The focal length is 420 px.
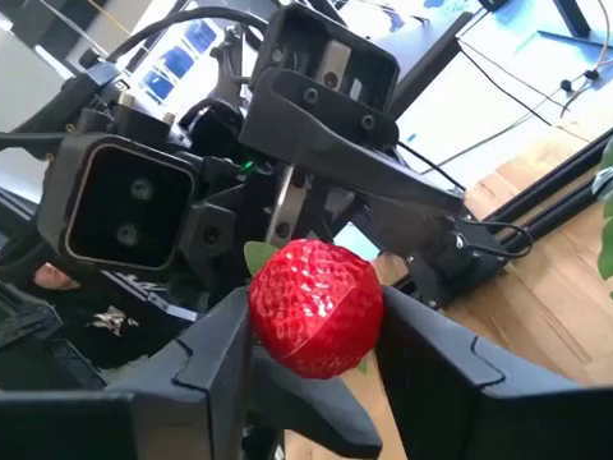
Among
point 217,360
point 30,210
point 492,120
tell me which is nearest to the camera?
point 217,360

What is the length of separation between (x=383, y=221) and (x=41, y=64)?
3.366 m

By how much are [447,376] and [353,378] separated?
0.589 meters

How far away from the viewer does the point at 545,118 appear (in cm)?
200.3

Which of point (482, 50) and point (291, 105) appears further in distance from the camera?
point (482, 50)

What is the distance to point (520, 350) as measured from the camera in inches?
18.68

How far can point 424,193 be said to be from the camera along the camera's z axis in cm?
11.7

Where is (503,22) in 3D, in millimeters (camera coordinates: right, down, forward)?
(1388, -1467, 2992)

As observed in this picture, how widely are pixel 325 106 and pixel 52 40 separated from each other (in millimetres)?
3535

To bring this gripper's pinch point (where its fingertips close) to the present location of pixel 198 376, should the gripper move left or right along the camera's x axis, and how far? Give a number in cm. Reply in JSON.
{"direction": "left", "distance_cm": 1.9}

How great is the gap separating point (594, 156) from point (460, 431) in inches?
24.97

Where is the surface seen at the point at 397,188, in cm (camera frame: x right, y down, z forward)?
(2.5, -1.2, 11.7)

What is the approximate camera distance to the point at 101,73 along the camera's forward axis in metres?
0.192

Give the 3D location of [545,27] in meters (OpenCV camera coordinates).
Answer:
(1.425, -1.210, 2.546)

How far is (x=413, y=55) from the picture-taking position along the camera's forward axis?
3.085ft

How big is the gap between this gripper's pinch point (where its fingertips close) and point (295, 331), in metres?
0.026

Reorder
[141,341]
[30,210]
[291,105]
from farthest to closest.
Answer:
[141,341] → [30,210] → [291,105]

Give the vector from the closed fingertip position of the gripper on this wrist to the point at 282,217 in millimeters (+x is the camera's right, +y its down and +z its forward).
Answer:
(-12, -23, 47)

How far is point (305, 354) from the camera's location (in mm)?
84

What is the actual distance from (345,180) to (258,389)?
68 millimetres

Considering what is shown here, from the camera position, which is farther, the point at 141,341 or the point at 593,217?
the point at 141,341

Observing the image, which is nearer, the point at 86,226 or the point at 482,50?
the point at 86,226

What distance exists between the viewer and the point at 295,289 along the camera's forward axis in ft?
0.286

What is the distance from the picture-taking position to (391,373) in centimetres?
9.1

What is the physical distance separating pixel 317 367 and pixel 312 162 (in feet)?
0.224

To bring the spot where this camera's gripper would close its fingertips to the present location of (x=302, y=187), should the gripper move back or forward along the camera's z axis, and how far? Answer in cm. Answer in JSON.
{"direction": "forward", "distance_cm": 4.8}

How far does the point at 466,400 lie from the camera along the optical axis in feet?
0.207
